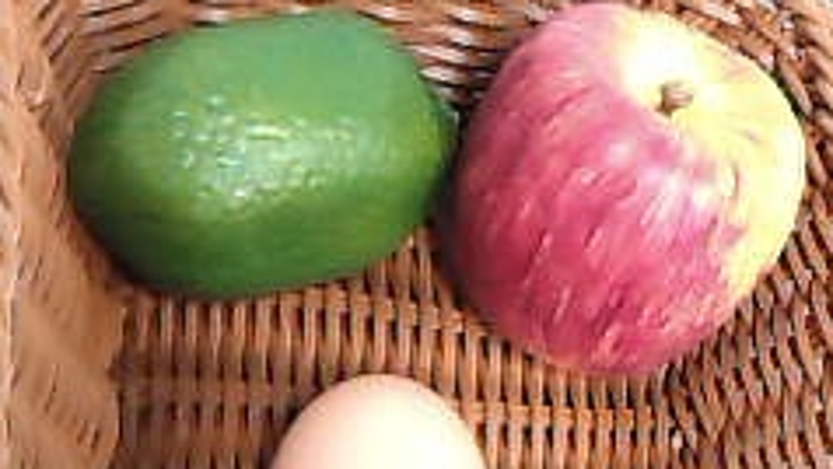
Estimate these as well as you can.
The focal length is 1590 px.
Against the green fruit located at (260, 155), is the red-yellow apple located at (628, 190) positioned right or left in this shot?
Answer:
right
is the green fruit located at (260, 155) narrow enough for a gripper opening of 36 mm? (Y/N)
Answer:
N
Hey, can you tell me if the red-yellow apple located at (628, 190) is wider than 160 mm? (Y/N)
Answer:
N
